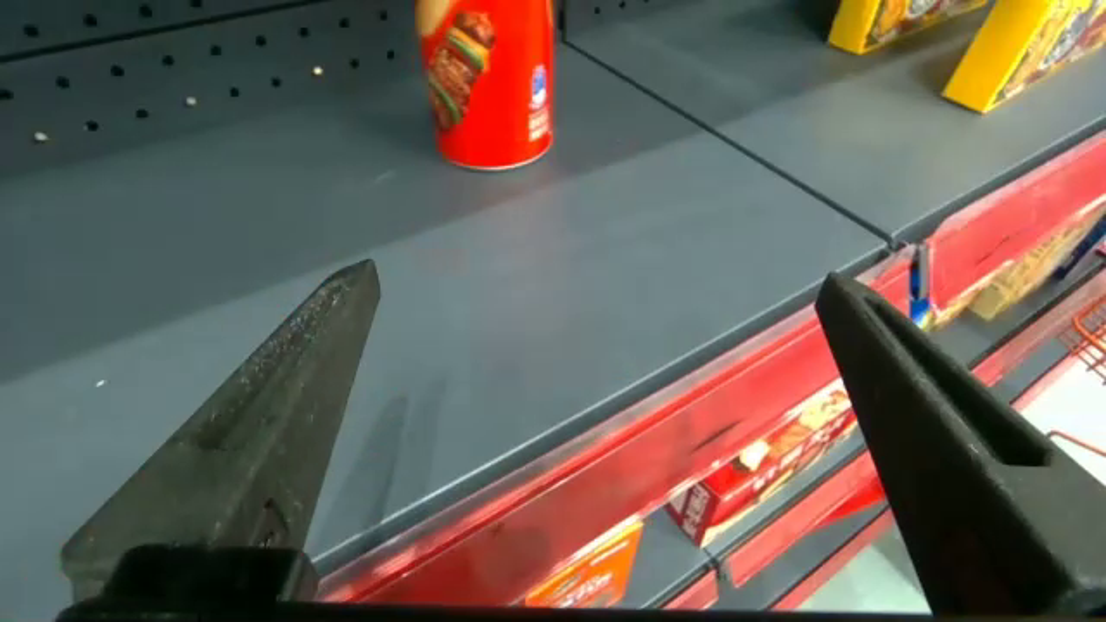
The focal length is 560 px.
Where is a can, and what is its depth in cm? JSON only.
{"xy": [486, 37], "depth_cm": 28.2}
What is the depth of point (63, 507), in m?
0.188
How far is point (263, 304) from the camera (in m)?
0.253
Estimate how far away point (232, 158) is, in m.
0.337
